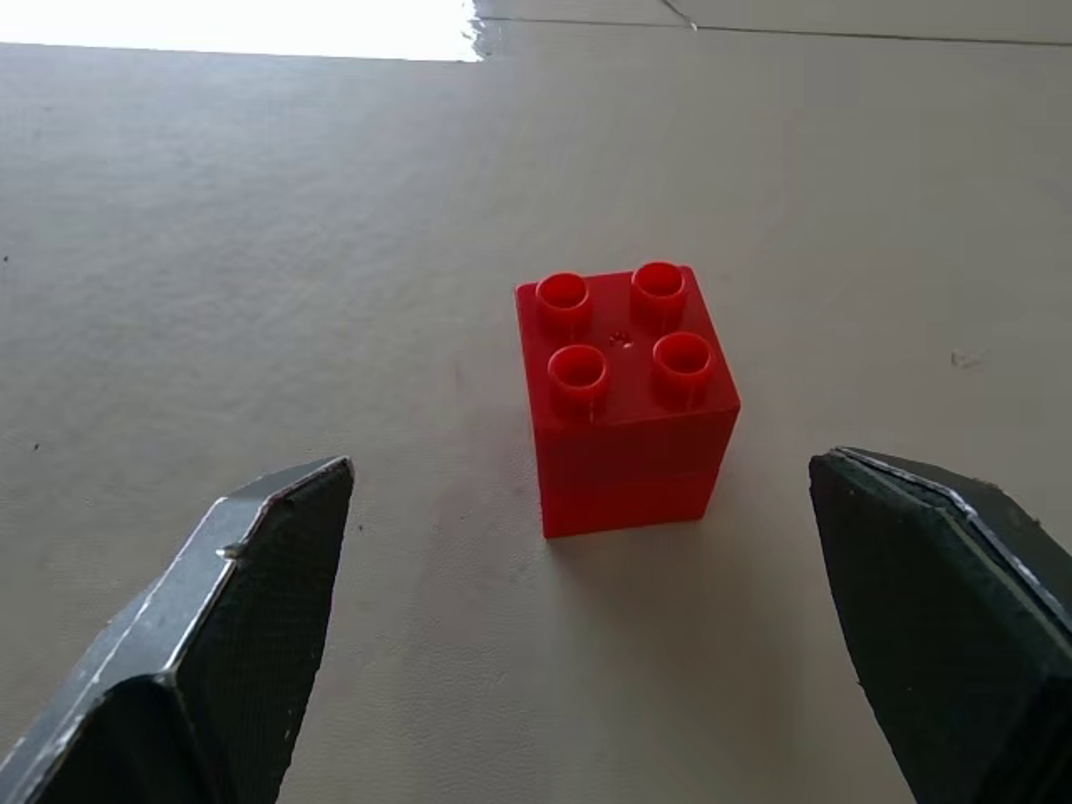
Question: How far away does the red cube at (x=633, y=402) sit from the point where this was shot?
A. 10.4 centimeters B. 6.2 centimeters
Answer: A.

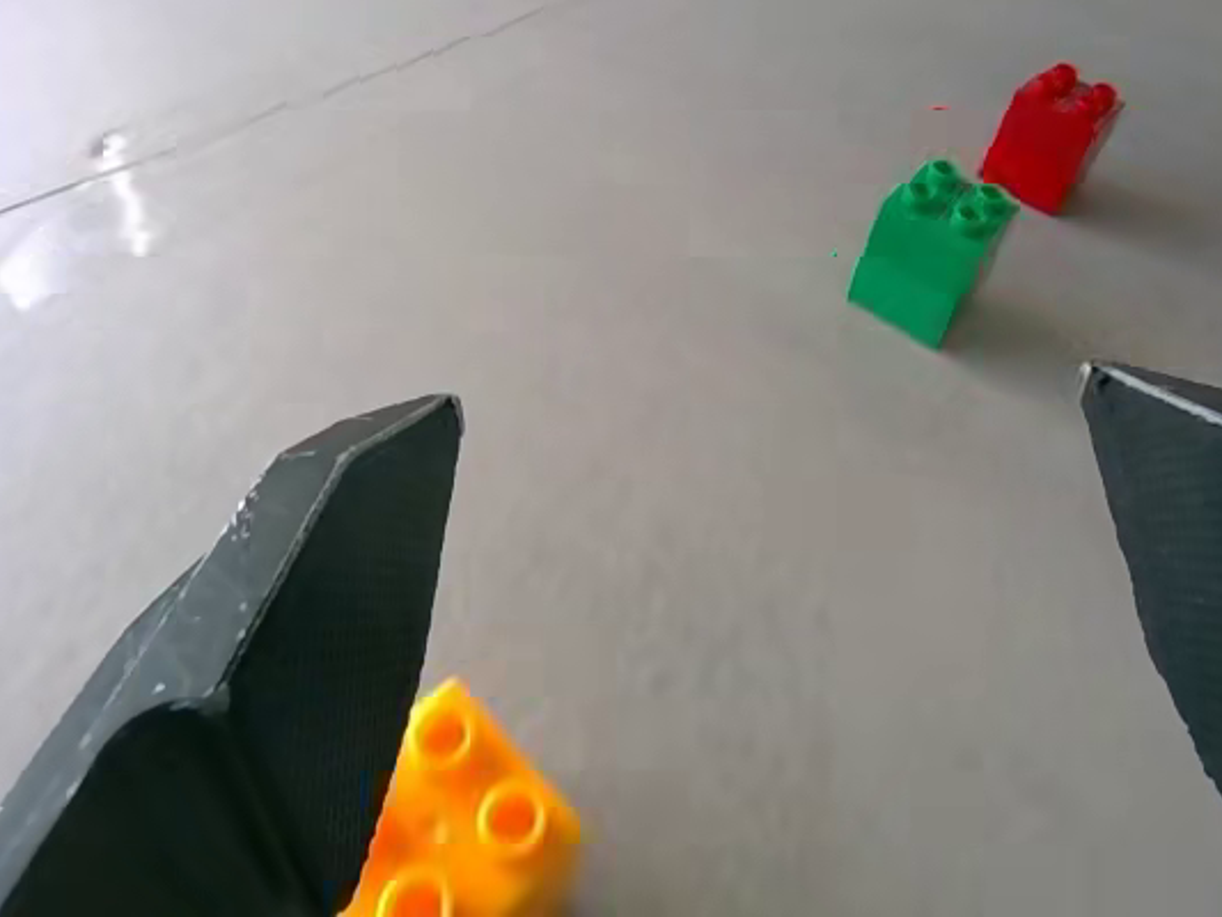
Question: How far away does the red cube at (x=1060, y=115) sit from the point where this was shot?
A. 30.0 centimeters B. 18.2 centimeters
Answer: A.

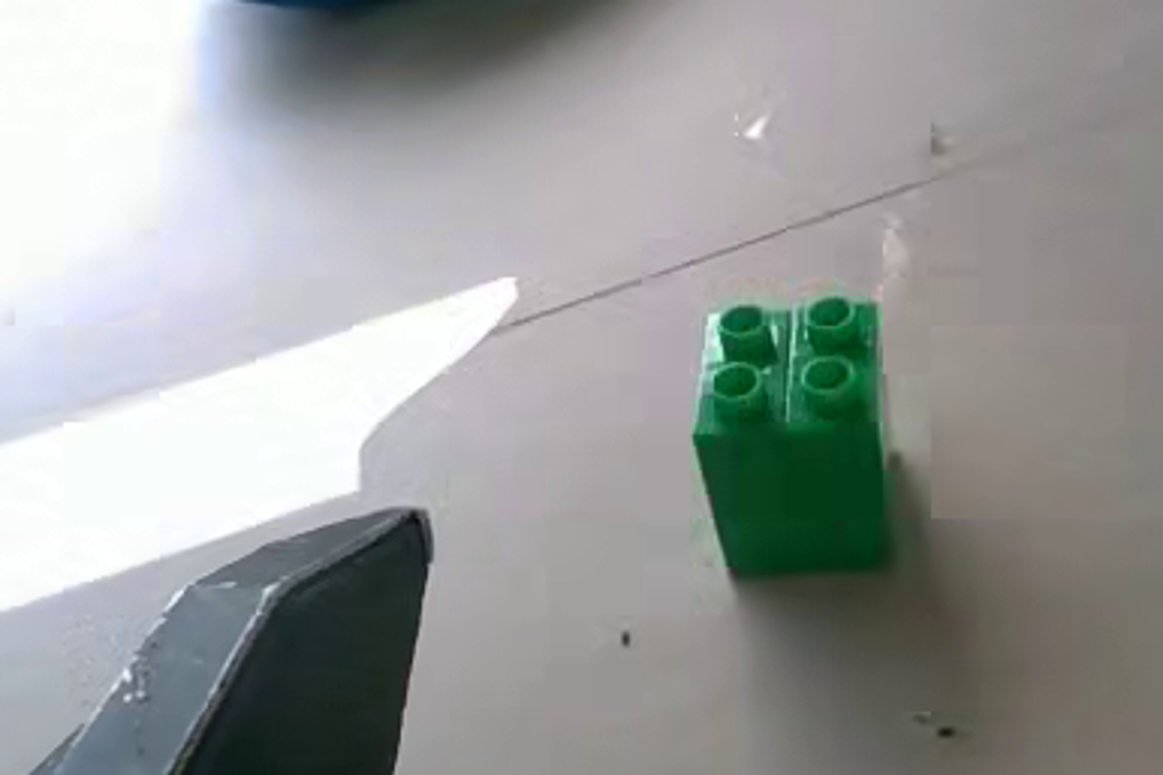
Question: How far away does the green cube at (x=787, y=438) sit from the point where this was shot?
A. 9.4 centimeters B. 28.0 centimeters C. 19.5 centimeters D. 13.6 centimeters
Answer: C.

